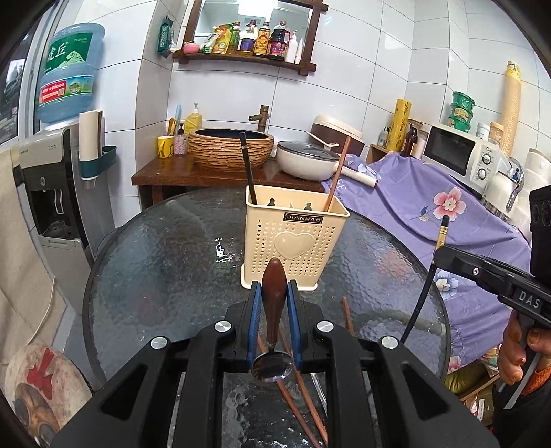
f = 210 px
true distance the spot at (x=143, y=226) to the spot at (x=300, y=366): 49 cm
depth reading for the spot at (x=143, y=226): 43 cm
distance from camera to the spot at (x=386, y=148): 113 cm
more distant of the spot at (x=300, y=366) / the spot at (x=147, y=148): the spot at (x=147, y=148)
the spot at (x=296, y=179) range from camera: 88 cm
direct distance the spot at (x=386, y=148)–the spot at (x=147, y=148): 135 cm
